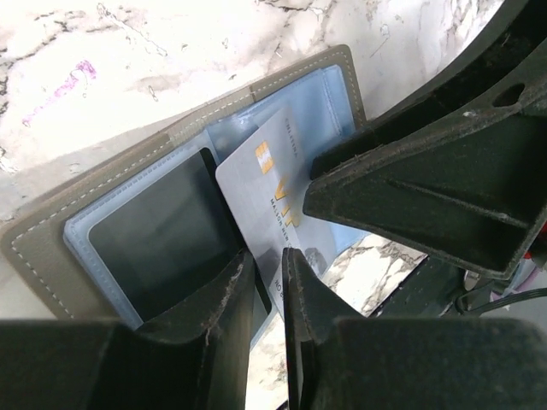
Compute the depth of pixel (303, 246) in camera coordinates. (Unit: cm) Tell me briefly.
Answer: About 18.0 centimeters.
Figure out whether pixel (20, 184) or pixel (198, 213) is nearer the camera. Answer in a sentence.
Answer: Pixel (20, 184) is nearer the lens.
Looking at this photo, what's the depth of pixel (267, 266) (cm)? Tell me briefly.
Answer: Approximately 16.4 centimeters.
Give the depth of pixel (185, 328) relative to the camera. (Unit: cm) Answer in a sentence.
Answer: It's roughly 7.1 centimeters from the lens.
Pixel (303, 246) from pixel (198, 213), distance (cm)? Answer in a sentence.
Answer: It's about 5.7 centimeters.
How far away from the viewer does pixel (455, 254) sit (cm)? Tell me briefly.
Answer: Roughly 13.6 centimeters from the viewpoint.
